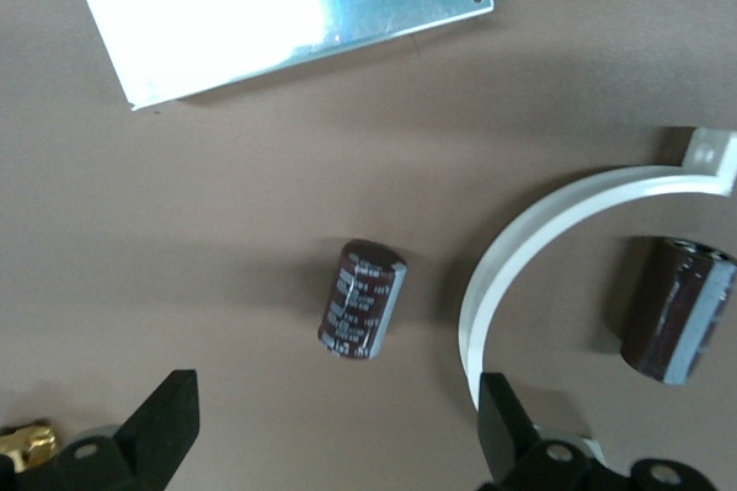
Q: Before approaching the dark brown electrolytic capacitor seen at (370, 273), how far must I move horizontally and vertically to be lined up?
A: right: 0.4 in; up: 1.4 in
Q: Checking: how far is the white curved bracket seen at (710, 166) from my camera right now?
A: approximately 7.6 in
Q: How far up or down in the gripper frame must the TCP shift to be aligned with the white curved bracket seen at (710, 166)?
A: up: 3.2 in
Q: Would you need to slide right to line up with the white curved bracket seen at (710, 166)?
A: yes
